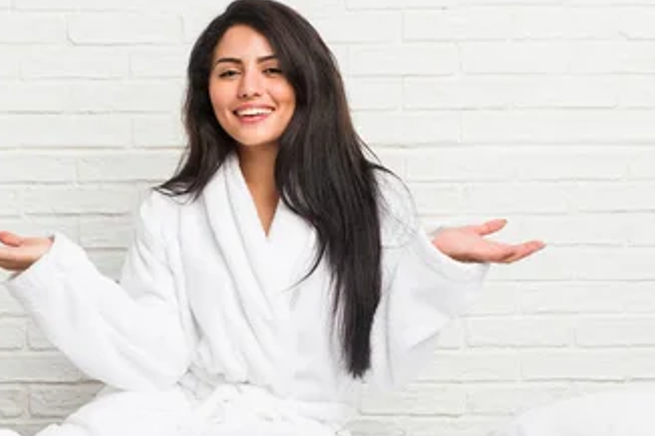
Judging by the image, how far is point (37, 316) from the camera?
2.57m

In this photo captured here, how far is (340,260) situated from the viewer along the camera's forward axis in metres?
2.72

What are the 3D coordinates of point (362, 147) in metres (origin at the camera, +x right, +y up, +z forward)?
(0.08, 0.15, 3.17)

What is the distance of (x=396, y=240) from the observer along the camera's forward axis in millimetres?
2784

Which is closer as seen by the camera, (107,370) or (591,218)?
(107,370)

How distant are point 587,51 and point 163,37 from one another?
0.95 m

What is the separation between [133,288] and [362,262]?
1.46ft

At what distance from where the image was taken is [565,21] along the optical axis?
3.26 metres

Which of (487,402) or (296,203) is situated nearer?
(296,203)

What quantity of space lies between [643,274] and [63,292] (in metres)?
1.41

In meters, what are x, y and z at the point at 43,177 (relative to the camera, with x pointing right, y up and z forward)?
(-0.64, 0.09, 3.23)

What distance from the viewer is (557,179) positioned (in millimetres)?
3272

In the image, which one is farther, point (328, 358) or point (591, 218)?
point (591, 218)

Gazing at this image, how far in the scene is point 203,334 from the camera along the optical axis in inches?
107

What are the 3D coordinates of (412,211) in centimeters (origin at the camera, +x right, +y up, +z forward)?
(17, 1, 285)

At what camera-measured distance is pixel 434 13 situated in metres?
3.25

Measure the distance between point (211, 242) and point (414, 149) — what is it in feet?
2.27

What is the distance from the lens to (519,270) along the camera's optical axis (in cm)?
330

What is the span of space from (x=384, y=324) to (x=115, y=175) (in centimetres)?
80

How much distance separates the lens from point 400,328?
2.75 meters

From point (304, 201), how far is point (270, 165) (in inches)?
5.3
